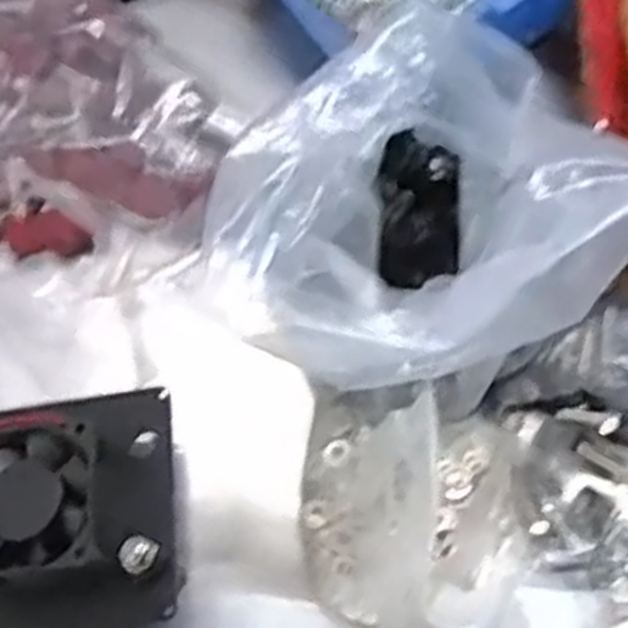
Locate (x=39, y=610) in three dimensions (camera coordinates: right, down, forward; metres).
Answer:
(-0.114, 0.123, 0.405)

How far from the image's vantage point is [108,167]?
1.557 ft

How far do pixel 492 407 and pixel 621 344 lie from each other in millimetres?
62

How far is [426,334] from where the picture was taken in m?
0.338

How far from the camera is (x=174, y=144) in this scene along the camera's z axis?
474mm

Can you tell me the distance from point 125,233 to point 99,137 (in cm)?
4.4

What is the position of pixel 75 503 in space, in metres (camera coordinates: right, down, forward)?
(-0.093, 0.074, 0.387)

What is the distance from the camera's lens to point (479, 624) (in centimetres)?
34.5

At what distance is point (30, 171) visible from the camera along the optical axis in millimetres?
481

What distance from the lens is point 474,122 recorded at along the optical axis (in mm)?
425

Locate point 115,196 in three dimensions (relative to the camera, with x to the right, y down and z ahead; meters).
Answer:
(-0.091, -0.052, 0.478)

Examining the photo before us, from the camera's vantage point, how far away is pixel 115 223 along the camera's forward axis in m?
0.475

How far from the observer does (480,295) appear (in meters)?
0.344

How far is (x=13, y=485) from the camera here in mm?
396

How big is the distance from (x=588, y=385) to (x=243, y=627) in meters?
0.181
